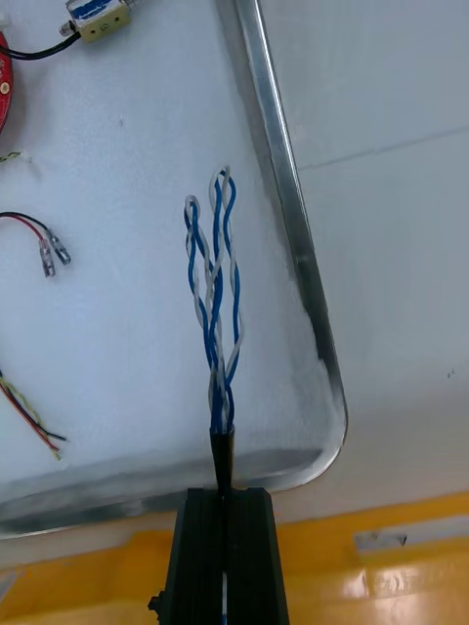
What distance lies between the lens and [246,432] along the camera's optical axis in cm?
24.0

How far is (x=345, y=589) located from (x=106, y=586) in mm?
126

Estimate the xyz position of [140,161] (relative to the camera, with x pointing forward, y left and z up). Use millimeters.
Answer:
(230, 51, 90)

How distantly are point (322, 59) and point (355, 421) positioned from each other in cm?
21.8

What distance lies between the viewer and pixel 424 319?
0.23 metres

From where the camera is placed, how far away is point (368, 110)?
0.22 metres

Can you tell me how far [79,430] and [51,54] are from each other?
0.23m

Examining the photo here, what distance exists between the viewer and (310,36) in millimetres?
221

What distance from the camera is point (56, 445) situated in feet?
0.81

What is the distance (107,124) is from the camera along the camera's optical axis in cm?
22.9

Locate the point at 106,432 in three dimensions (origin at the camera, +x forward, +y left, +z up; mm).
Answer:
(246, 77, -77)

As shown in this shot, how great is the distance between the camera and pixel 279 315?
0.769 ft

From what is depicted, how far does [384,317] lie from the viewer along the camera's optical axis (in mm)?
235

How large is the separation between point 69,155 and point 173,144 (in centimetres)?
6.4

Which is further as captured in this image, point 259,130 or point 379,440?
point 379,440

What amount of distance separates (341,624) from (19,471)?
20.8 cm

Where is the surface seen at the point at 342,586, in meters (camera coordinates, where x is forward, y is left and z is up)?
(0.184, -0.056, -0.132)

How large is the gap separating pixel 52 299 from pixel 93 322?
0.03 metres

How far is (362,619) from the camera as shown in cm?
18.2
